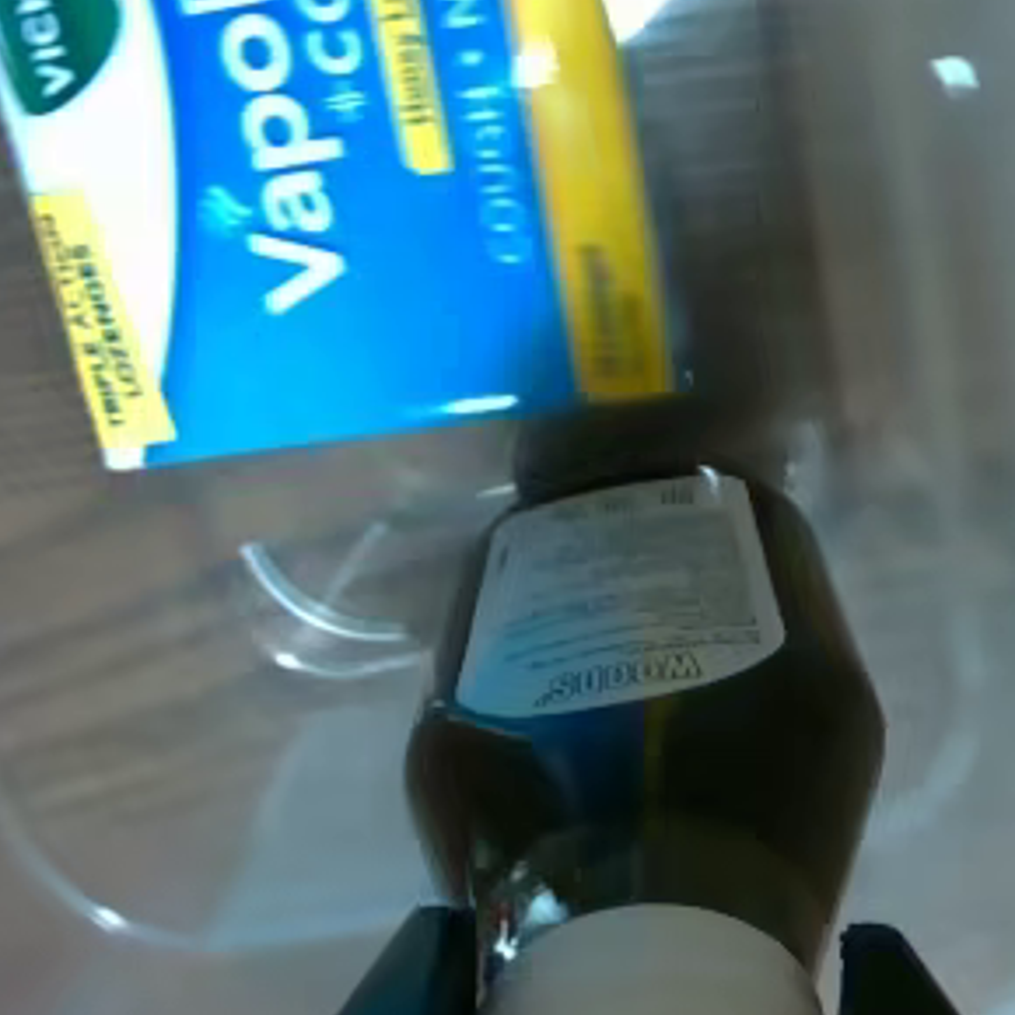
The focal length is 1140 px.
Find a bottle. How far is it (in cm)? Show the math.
Position in the image: (649, 736)
Edges: (411, 801), (869, 801)
Size in the image = 869 - 411 = 458 px
True size ≈ 4.6 cm
Distance from the camera = focal length × true size / size in the image = 1140 × 4.6 / 458 = 11.4 cm
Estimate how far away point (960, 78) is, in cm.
16.5
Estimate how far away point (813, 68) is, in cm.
16.6
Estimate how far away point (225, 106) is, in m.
0.137
